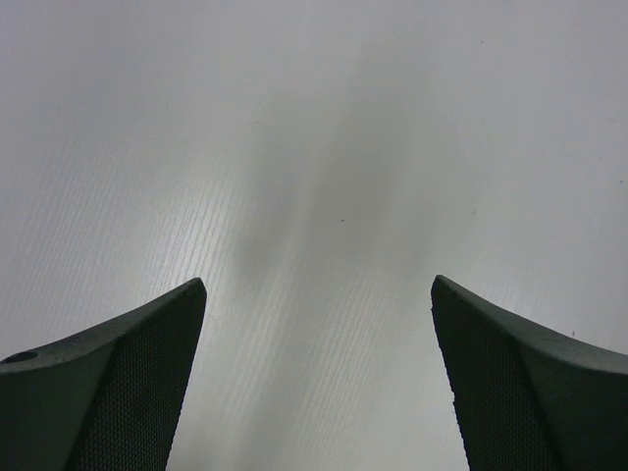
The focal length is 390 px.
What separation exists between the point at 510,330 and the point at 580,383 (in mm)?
29

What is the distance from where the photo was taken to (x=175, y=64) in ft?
0.887

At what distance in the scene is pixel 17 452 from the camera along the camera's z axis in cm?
6.2

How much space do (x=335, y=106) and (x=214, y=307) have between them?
6.89 inches

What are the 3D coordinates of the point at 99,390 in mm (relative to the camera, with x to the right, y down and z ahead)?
(-46, 32, 79)

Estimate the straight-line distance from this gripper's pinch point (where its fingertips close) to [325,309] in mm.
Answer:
151

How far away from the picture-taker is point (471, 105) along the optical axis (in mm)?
305

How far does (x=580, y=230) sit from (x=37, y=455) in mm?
379

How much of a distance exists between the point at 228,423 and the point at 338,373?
0.299 feet

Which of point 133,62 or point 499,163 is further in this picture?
point 499,163

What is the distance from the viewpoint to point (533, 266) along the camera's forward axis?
12.63 inches

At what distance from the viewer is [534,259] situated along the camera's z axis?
12.61 inches

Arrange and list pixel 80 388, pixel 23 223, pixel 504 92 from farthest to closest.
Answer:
pixel 504 92 → pixel 23 223 → pixel 80 388

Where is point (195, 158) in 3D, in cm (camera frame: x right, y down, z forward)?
(-8.9, -5.7, 27.6)

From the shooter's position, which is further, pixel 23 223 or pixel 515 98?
pixel 515 98

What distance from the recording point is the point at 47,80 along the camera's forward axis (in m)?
0.259

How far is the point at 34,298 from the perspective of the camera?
0.265 meters

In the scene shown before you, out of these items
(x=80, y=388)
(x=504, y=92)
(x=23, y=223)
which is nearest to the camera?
(x=80, y=388)

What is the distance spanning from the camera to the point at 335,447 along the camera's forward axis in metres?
0.303

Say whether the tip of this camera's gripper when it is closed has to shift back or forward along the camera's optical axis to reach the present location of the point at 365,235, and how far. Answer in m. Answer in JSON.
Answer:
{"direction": "forward", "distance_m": 0.148}

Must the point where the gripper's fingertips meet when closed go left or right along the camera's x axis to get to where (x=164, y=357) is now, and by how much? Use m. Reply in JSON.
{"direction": "left", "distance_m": 0.043}

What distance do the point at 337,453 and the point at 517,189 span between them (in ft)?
0.850

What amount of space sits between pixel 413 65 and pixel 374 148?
0.238 feet

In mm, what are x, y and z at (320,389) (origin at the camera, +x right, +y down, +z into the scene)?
(1, 118, 298)

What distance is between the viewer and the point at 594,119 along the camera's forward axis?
1.058 feet

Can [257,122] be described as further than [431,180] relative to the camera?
No

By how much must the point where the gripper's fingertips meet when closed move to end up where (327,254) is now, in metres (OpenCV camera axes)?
(0.008, -0.005, 0.145)
